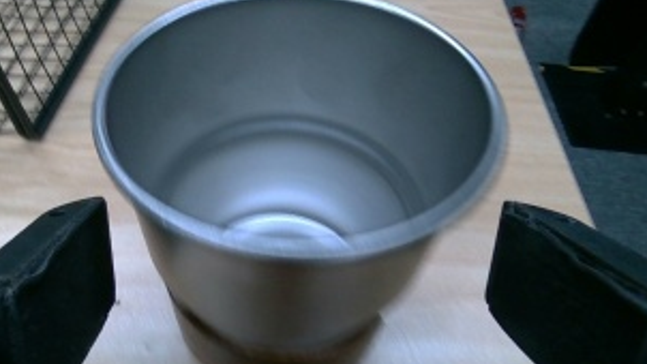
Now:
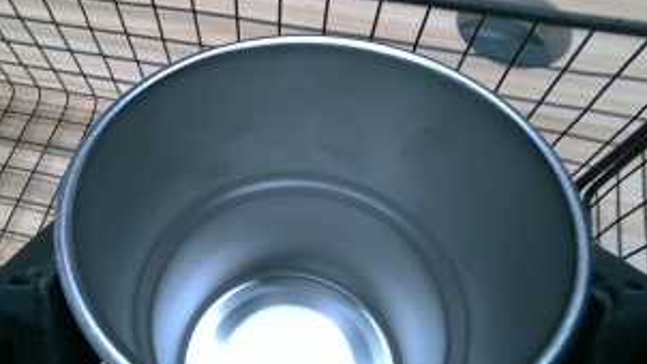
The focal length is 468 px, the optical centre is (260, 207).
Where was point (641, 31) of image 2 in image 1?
out of view
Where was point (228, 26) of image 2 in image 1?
out of view
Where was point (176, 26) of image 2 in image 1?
out of view
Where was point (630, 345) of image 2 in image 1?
on the gripper
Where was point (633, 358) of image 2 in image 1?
on the gripper
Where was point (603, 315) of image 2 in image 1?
on the gripper
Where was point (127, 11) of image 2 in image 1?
out of view
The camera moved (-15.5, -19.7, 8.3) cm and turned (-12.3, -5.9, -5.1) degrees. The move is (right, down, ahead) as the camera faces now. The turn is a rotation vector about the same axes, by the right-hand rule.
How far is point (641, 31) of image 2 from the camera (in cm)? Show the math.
In image 1: out of view, so can't triangulate
Estimated depth ≈ 11.0 cm
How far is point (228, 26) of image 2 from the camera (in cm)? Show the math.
In image 1: out of view, so can't triangulate
Estimated depth ≈ 21.4 cm
